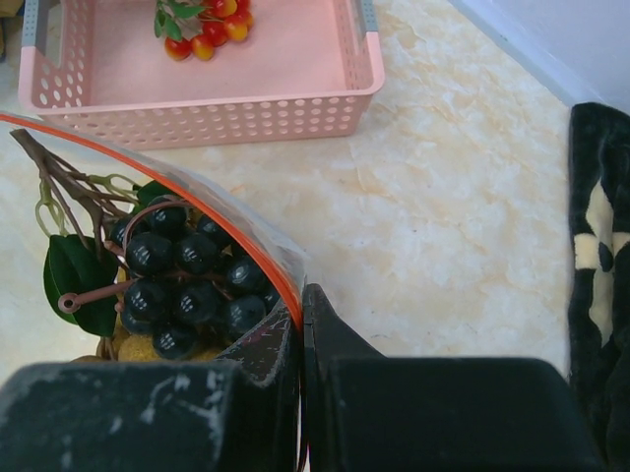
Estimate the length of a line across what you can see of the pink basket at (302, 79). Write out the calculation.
True size ~ 29.4 cm
Opposite edges: (20, 74), (383, 74)
Size in the image = 383 - 20 = 363 px
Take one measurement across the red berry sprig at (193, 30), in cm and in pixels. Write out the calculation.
True size ~ 9.6 cm
Opposite edges: (155, 30), (250, 30)
Size in the image = 250 - 155 = 95 px
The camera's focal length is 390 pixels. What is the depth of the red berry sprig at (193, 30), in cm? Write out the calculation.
Depth = focal length * true size / size in the image = 390 * 9.6 / 95 = 39.4 cm
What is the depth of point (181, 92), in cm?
40.0
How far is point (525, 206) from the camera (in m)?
0.395
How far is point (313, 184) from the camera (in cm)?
38.5
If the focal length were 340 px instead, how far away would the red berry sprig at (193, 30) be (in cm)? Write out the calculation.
Depth = focal length * true size / size in the image = 340 * 9.6 / 95 = 34.4 cm
